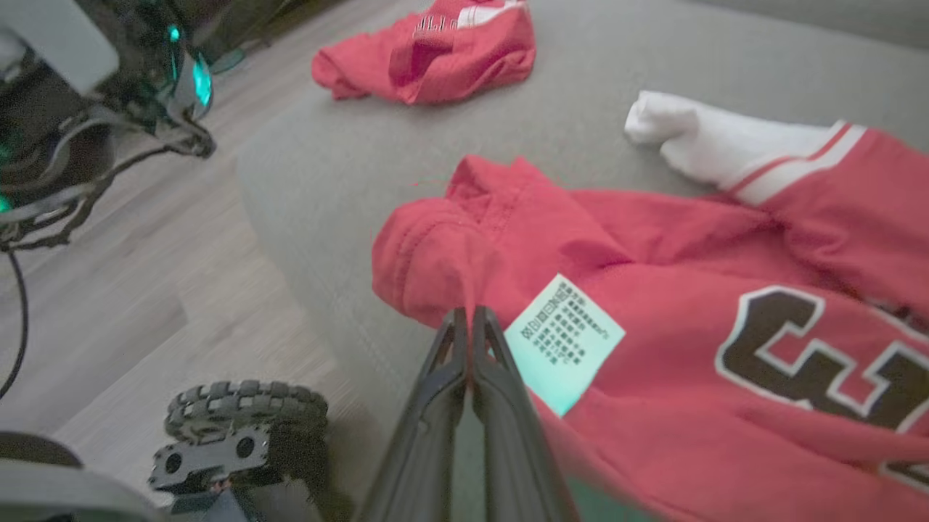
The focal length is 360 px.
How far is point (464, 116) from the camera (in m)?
0.332
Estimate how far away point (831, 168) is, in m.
0.168
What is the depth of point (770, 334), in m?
0.148
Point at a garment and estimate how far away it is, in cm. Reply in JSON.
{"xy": [456, 51], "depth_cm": 31.1}
